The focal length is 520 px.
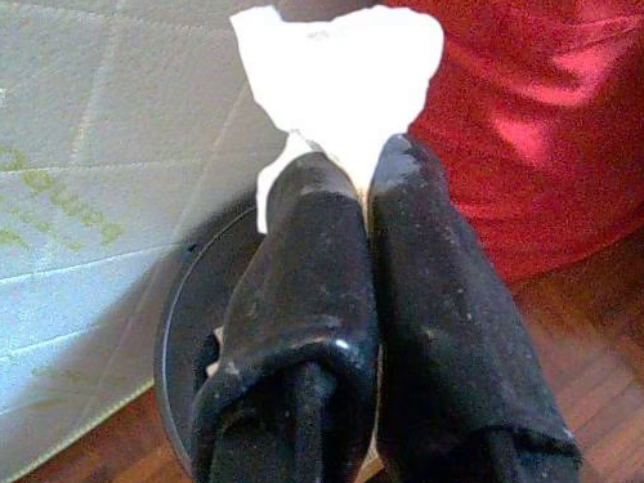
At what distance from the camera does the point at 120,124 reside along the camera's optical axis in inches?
11.82

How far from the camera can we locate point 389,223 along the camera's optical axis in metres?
0.068

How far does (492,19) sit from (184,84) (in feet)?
0.578

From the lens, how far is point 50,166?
294mm

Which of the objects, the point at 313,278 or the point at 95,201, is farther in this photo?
the point at 95,201

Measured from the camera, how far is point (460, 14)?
0.236 m

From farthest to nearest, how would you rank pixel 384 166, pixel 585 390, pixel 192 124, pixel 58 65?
1. pixel 585 390
2. pixel 192 124
3. pixel 58 65
4. pixel 384 166

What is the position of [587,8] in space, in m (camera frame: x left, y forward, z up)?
(-0.120, 0.224, 0.105)

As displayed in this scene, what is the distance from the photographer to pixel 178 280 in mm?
434

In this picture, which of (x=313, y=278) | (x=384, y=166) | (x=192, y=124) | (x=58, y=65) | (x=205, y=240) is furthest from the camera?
(x=205, y=240)

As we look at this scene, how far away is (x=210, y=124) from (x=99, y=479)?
537 millimetres

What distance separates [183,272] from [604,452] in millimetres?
536

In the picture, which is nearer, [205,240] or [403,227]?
[403,227]

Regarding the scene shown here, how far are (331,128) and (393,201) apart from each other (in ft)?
0.074

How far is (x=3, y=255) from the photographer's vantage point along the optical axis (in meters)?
0.326

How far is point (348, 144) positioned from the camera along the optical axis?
86 millimetres

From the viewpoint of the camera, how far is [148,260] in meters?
0.430

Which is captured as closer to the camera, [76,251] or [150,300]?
[76,251]

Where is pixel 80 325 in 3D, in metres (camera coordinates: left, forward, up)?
(0.204, 0.444, -0.070)

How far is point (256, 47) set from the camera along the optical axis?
9.9 centimetres

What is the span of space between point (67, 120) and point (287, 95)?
0.227 m

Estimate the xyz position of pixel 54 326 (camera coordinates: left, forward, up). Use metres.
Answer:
(0.213, 0.420, -0.067)

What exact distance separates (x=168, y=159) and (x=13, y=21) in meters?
0.136
